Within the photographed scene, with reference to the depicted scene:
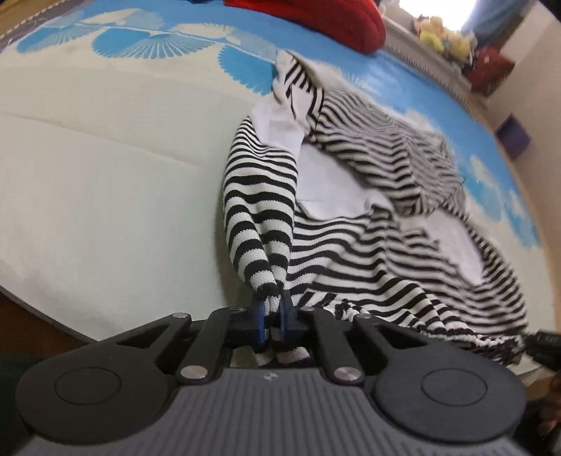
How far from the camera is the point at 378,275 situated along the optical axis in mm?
257

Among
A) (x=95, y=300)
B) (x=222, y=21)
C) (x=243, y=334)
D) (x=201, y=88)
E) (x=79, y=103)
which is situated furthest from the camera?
(x=222, y=21)

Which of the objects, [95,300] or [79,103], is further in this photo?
[79,103]

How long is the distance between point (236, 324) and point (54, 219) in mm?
219

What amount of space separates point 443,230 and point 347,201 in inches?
7.68

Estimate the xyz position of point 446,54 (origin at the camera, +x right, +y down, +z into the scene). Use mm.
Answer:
(1031, -1073, 1010)

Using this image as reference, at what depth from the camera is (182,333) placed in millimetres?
81

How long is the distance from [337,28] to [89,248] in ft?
3.04

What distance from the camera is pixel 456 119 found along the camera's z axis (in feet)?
2.65

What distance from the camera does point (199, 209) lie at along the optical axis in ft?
0.78

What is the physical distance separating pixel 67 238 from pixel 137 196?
0.266 ft

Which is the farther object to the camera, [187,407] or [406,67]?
[406,67]

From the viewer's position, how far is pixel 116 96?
266 mm

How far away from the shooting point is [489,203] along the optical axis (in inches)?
21.29

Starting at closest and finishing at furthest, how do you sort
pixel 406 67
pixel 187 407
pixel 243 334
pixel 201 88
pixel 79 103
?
pixel 187 407, pixel 243 334, pixel 79 103, pixel 201 88, pixel 406 67

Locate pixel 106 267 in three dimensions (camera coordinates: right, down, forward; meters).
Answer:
(-0.141, 0.029, 0.186)

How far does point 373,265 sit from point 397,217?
9.1 centimetres

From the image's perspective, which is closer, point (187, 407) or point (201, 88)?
point (187, 407)

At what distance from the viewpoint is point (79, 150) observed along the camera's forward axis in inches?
8.62

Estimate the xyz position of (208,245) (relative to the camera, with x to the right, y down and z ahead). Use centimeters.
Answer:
(-5.8, 1.0, 22.7)

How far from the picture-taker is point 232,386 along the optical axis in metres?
0.06

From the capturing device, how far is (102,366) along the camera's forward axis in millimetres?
53

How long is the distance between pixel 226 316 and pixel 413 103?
0.84 m
